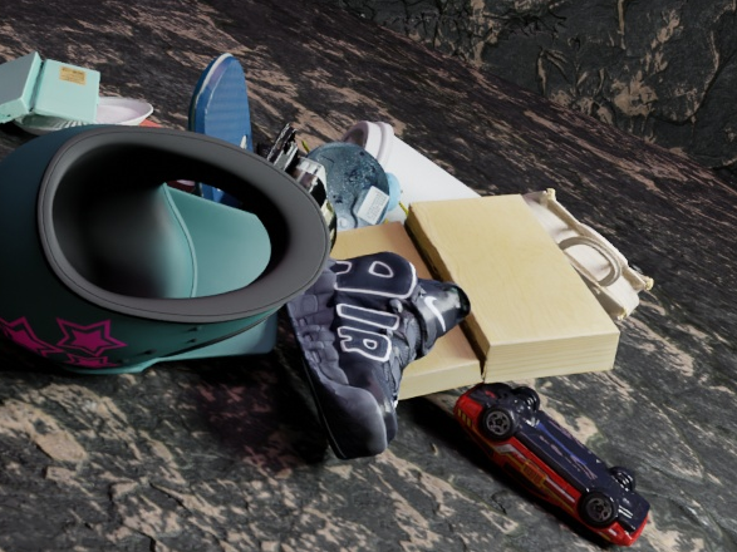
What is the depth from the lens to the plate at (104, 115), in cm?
128.4
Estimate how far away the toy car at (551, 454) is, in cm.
101.2
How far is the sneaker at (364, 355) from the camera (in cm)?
94.7
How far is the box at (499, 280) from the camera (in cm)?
110.2
